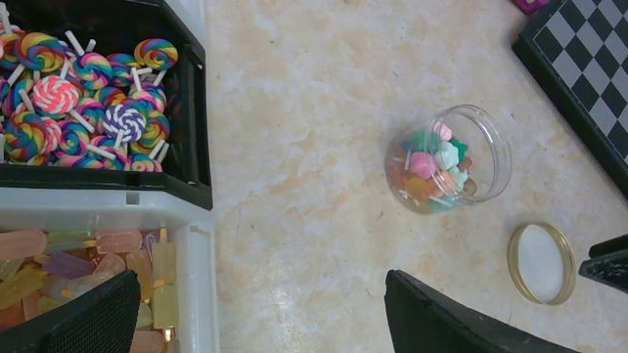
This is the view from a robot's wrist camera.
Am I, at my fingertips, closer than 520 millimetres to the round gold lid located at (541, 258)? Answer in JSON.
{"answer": true}
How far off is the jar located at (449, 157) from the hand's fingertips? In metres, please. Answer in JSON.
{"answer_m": 0.267}
